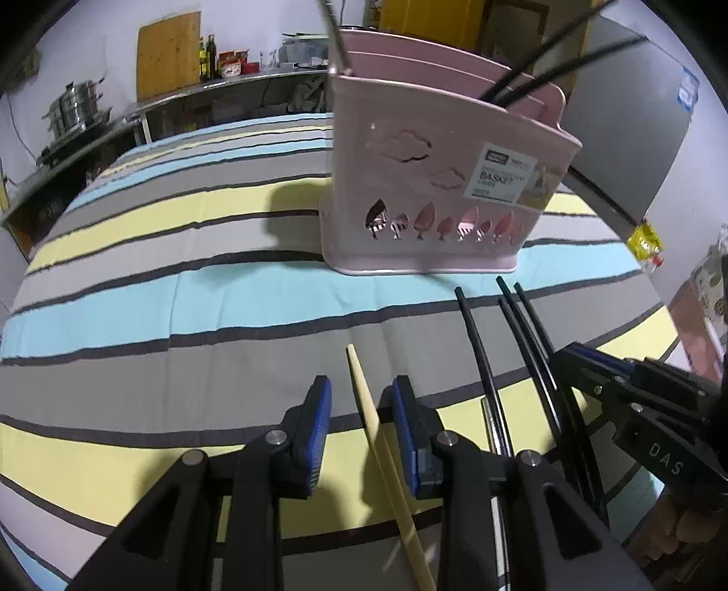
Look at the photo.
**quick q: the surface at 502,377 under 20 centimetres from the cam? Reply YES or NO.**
YES

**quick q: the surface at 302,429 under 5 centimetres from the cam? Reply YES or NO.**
NO

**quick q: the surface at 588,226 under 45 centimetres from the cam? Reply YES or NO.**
YES

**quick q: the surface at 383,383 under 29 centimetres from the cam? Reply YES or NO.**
YES

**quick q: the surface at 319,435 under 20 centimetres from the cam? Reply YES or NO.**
YES

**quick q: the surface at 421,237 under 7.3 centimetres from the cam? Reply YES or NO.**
NO

